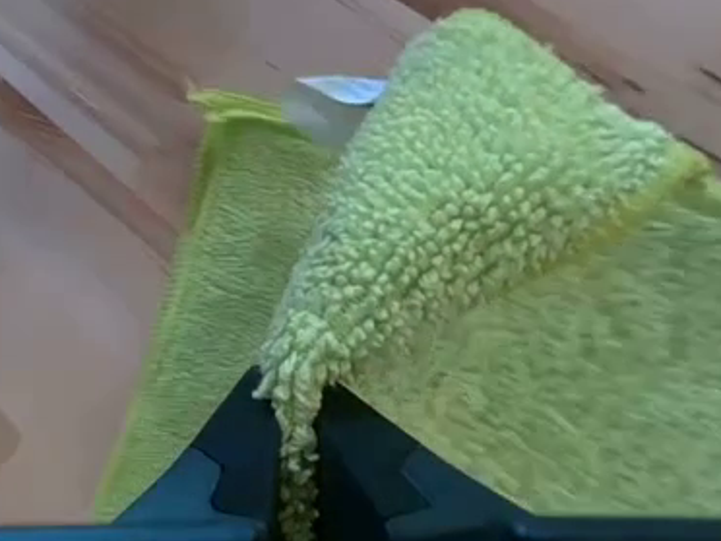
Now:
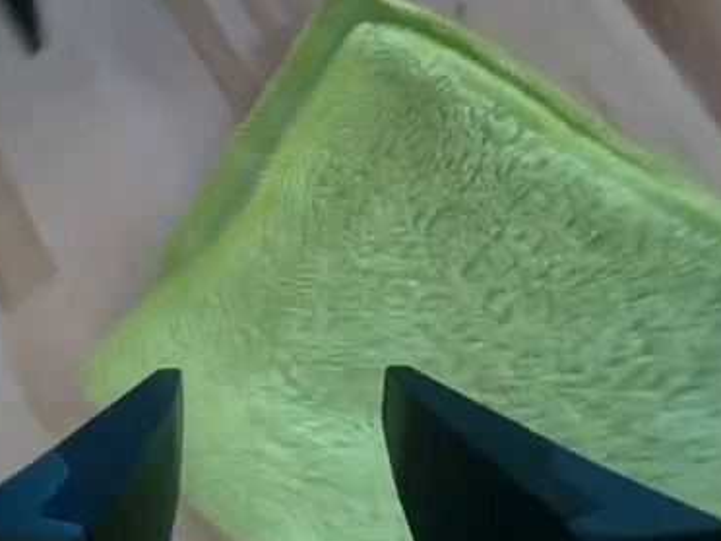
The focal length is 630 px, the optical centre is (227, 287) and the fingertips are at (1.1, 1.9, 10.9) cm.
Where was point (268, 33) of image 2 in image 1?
[143, 154]
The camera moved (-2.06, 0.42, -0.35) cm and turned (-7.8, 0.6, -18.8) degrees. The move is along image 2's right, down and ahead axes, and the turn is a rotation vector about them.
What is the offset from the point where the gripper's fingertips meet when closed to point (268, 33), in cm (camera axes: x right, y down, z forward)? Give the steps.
Match in image 1: (143, 154)
Lens distortion: small
With the camera's turn undone = (143, 154) rotated by (7.8, -0.6, 18.8) degrees = (197, 40)
Parallax in x = 197 - 268 = -71 px
Pixels from centre = 197 - 227 = -30 px
Depth = (focal length * move right - pixels from centre * move ahead) / parallax = (630 * (-2.06) - (-30) * (-0.35)) / (-71) = (-1297.8 - 10.5) / (-71) = -1308.3 / (-71) = 18.4 cm
Right of the camera = (x - centre x) * depth / focal length = (268 - 227) * 18.4 / 630 = 1.2 cm
Down from the camera = (y - centre y) * depth / focal length = (33 - 287) * 18.4 / 630 = -7.4 cm
Offset = (right, down, depth) - fingertips = (1.2, -7.4, 18.4) - (1.1, 1.9, 10.9) = (0.1, -9.3, 7.5) cm
Between the fingers? no
